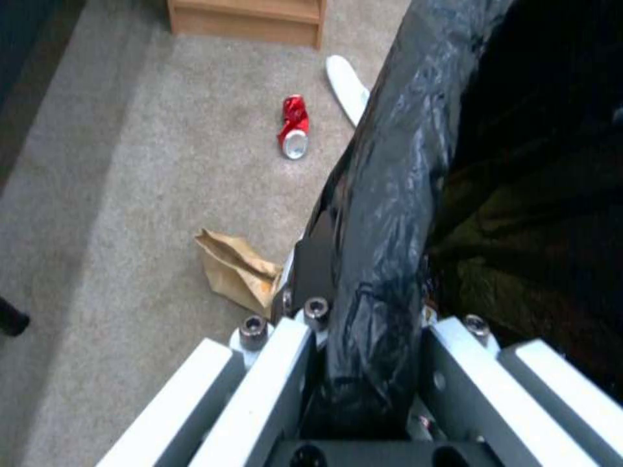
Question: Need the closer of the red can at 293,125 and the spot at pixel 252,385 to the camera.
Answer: spot at pixel 252,385

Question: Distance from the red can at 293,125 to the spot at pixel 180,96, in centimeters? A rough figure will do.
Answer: 27

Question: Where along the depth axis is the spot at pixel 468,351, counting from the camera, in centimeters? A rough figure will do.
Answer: 8

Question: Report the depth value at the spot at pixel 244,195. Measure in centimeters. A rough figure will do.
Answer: 63

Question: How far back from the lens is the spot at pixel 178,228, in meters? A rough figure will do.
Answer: 0.58

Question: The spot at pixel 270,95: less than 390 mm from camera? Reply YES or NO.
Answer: NO

